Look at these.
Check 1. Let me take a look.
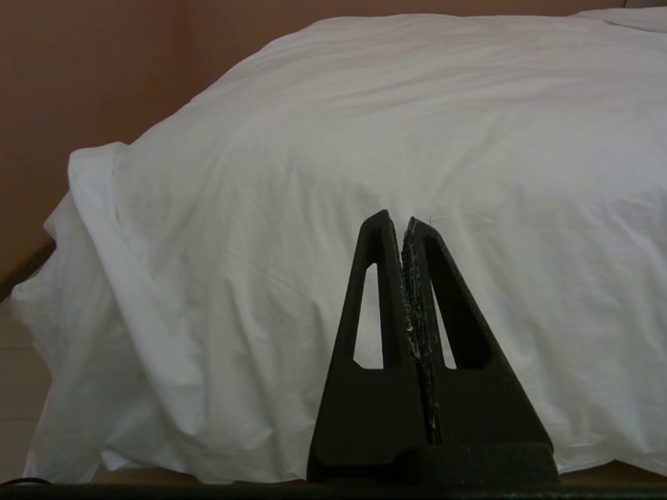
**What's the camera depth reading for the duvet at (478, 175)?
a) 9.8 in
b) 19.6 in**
b

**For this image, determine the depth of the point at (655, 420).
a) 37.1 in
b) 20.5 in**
b

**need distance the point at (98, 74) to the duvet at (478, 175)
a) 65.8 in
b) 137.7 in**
a

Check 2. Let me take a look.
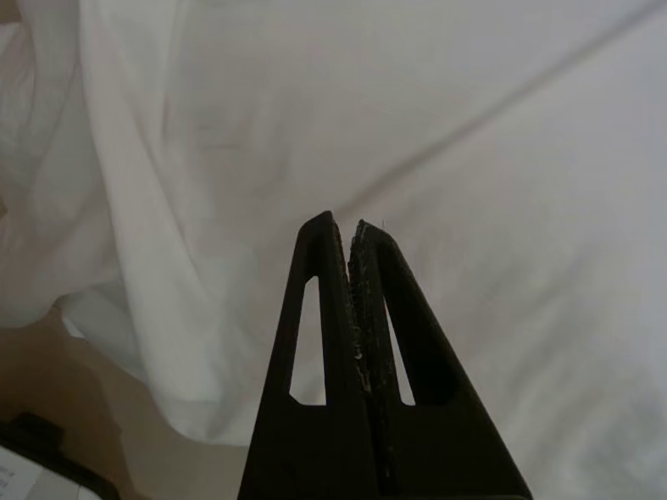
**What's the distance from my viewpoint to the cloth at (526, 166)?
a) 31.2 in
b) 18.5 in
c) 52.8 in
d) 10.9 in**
d

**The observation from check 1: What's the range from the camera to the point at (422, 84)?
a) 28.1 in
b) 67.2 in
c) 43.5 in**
a

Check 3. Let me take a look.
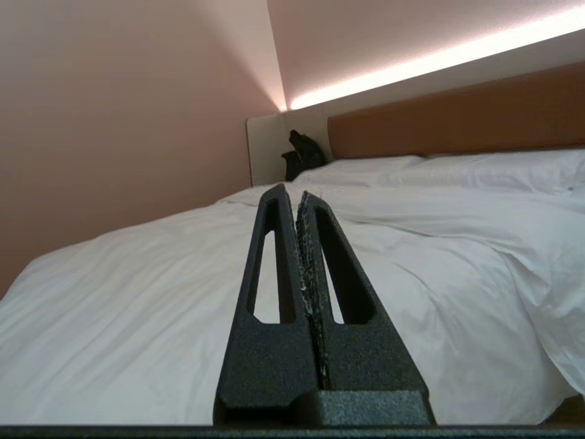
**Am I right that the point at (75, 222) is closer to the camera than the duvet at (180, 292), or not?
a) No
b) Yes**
a

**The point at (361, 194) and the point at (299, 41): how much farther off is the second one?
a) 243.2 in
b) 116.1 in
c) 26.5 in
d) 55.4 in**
d

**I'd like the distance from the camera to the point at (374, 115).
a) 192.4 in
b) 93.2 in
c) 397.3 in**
b

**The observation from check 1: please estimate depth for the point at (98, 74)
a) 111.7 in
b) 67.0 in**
b

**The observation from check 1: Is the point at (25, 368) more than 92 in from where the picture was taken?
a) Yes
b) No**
b

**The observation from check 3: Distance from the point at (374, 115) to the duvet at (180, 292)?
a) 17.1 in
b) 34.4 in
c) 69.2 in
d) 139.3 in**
c

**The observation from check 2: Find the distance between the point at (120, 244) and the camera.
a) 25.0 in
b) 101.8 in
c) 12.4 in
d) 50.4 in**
c

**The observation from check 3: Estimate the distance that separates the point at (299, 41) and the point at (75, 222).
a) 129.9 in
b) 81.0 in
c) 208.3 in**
b

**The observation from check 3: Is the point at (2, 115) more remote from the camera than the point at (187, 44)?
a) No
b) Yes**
a

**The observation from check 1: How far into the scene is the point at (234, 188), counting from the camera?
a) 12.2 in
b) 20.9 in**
b

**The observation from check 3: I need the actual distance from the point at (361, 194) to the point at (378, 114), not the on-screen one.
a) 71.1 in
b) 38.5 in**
b

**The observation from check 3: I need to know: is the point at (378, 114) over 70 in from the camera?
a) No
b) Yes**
b

